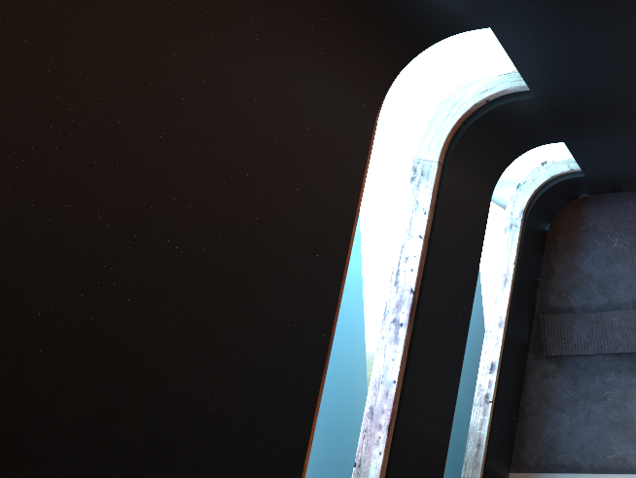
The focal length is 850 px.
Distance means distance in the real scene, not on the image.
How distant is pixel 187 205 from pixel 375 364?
9.97ft

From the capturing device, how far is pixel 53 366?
254 cm

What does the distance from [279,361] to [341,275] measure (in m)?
0.66

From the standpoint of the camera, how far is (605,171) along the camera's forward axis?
8.43 meters

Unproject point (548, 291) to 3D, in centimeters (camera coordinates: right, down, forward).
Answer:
(269, 60, 1020)

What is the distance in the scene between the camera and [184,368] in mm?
3196

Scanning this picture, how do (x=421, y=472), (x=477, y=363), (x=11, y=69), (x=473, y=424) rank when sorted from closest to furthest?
(x=11, y=69), (x=421, y=472), (x=473, y=424), (x=477, y=363)

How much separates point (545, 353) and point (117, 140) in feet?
27.6

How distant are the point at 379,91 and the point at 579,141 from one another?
10.7ft

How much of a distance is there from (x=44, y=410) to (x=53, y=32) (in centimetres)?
105

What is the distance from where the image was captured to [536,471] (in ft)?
33.2

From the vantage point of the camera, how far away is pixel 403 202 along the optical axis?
9.34 metres

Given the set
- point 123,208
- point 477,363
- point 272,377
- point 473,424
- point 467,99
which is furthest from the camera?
point 477,363

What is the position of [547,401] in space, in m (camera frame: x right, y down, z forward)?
(2.59, 1.79, 10.12)

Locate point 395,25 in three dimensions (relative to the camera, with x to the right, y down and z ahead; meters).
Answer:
(0.37, -1.00, 3.96)

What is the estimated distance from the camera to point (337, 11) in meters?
3.55

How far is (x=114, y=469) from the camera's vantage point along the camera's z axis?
2935mm

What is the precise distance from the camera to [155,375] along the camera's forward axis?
303 centimetres

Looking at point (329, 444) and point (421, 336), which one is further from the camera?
point (329, 444)

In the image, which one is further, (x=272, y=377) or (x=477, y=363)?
(x=477, y=363)

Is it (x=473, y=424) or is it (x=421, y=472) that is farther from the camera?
(x=473, y=424)

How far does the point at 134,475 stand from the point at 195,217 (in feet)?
2.79

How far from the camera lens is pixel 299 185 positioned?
12.3 ft
